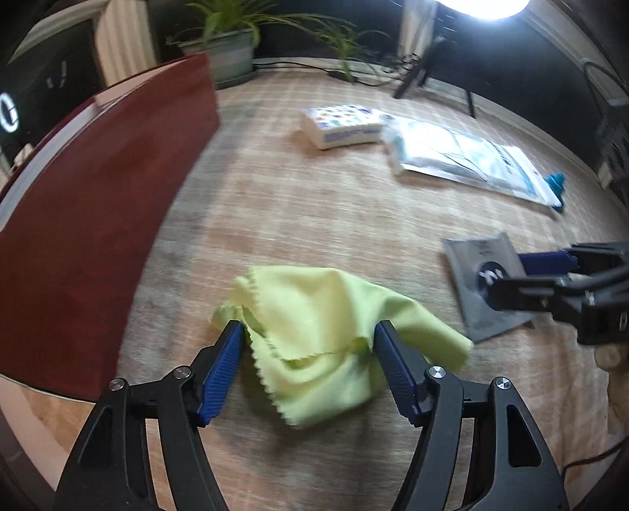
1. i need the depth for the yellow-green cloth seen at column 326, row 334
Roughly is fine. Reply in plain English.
The depth of the yellow-green cloth seen at column 326, row 334 is 0.11 m.
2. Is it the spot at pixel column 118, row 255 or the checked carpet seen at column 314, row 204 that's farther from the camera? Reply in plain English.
Comparing the spot at pixel column 118, row 255 with the checked carpet seen at column 314, row 204, the object at greater depth is the checked carpet seen at column 314, row 204.
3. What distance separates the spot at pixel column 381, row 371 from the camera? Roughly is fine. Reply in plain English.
The spot at pixel column 381, row 371 is at a depth of 0.11 m.
